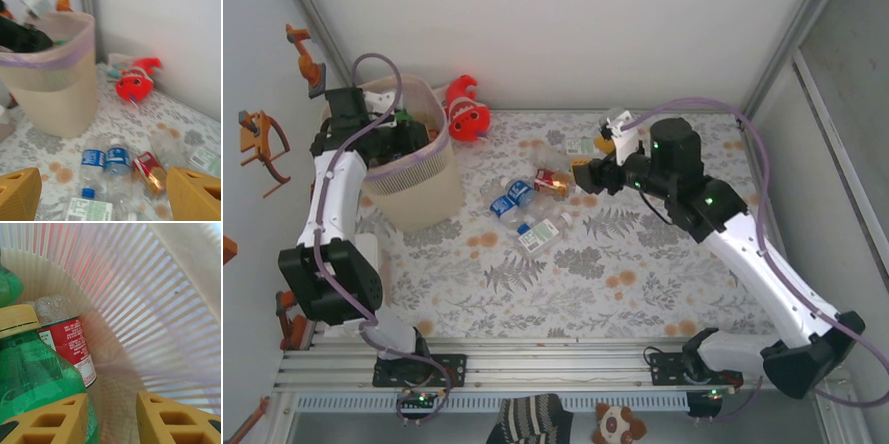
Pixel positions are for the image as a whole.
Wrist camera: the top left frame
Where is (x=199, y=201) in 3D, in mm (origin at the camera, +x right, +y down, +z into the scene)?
(32, 32, 66)

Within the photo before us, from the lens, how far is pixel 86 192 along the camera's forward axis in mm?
414

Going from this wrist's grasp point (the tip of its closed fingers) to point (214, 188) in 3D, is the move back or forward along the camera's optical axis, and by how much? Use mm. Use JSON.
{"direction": "back", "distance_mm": 21}

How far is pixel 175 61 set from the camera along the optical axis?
25.34 inches

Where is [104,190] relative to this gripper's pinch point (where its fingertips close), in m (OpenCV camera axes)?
(-0.011, 0.165, 0.355)

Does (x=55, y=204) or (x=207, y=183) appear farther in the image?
(x=55, y=204)

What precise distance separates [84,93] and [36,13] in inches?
8.32

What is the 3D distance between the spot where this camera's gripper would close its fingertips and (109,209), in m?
0.335

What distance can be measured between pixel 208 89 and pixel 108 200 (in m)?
0.466

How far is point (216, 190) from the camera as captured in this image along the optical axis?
0.073m

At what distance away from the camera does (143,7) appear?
627mm

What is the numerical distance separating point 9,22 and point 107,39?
573 mm

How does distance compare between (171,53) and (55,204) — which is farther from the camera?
(171,53)

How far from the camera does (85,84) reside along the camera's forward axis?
478 millimetres

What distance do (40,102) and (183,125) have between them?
1.422ft

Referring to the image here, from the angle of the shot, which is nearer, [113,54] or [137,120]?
[137,120]

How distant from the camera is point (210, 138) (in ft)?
1.778

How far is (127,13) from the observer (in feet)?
2.264

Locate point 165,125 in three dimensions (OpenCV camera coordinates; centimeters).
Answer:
(17.4, 4.8, 58.7)

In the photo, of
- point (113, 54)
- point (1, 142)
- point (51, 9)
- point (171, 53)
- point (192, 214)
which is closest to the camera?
point (192, 214)

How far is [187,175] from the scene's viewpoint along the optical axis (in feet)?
0.268

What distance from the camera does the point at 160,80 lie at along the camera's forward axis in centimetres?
73.7

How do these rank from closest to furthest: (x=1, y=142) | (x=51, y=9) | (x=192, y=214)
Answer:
(x=192, y=214) < (x=51, y=9) < (x=1, y=142)

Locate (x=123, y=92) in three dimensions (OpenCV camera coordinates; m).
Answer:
(0.043, -0.061, 0.628)

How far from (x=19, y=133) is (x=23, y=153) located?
0.291 ft

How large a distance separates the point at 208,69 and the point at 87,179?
48.2 centimetres

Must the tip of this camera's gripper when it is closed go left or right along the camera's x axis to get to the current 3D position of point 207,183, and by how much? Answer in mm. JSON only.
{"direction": "right", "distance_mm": 42}
